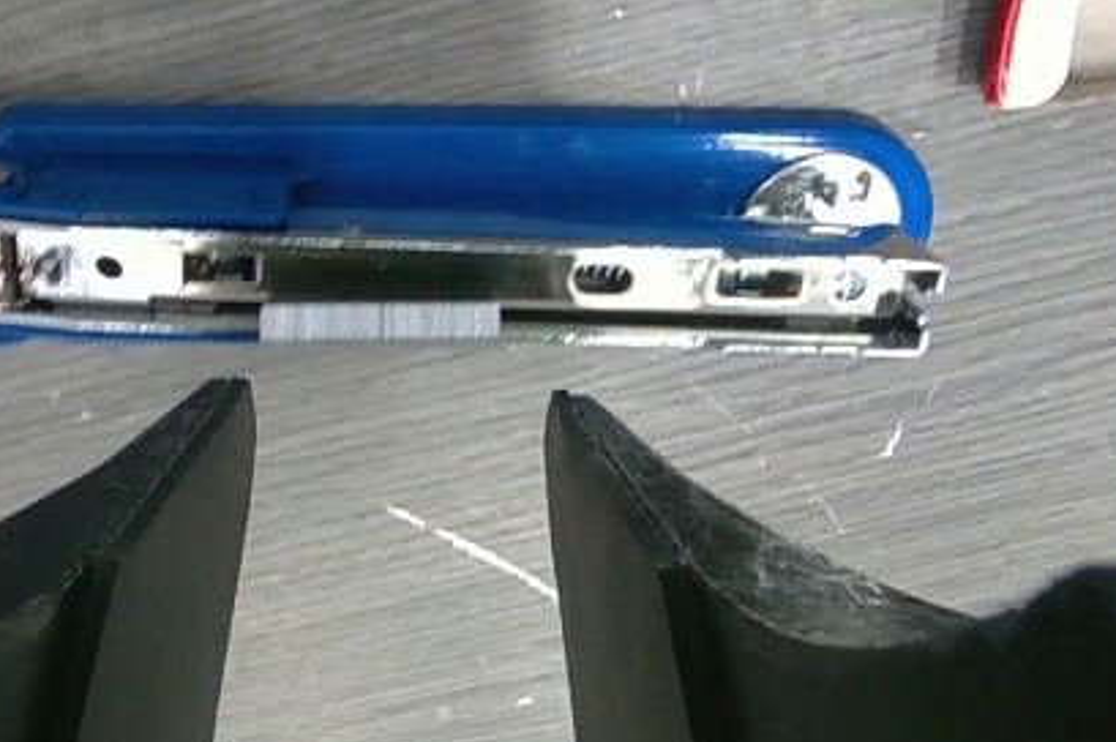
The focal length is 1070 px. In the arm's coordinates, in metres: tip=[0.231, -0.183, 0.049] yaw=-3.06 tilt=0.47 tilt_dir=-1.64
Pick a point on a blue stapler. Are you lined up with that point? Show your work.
Blue stapler: at (672, 227)
Where the gripper would land: (378, 292)
Offset right in the picture ≈ 0.043 m
Offset up in the picture ≈ 0.020 m
Picture right, in the arm's axes = (cos(yaw), sin(yaw)) = (cos(-3.06), sin(-3.06)) = (-0.997, -0.082)
Picture up, in the arm's axes = (-sin(yaw), cos(yaw)) = (0.082, -0.997)
Move = offset right * picture right + offset up * picture up = 0.043 * (-0.997, -0.082) + 0.020 * (0.082, -0.997) = (-0.041, -0.023) m
New position = tip + move = (0.231, -0.183) + (-0.041, -0.023) = (0.190, -0.206) m
Distance to move = sqrt((-0.041)^2 + (-0.023)^2) = 0.047 m
Lined up (within 0.02 m)? 0.047 >= 0.02, so no
